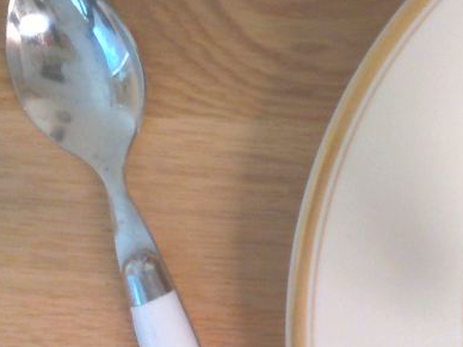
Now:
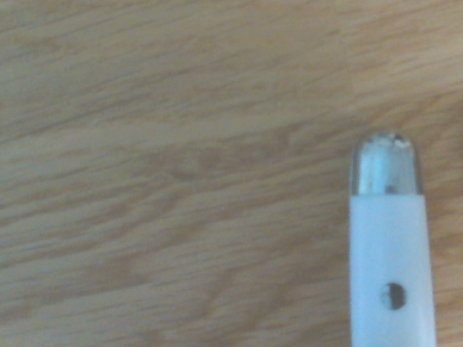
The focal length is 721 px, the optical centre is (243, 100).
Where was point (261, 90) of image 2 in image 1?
out of view
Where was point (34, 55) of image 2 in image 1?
out of view
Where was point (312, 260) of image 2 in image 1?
out of view
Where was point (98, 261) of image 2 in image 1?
out of view
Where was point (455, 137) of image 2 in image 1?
out of view
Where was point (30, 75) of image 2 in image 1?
out of view
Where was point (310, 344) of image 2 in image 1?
out of view
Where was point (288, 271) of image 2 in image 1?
out of view
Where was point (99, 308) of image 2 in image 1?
out of view
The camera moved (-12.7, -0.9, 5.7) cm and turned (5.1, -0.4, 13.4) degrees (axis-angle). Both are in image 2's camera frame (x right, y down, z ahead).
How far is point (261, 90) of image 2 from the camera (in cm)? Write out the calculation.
Match in image 1: out of view, so can't triangulate
Depth ≈ 16.4 cm
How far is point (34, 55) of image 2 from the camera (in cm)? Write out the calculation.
Match in image 1: out of view, so can't triangulate
Depth ≈ 16.8 cm
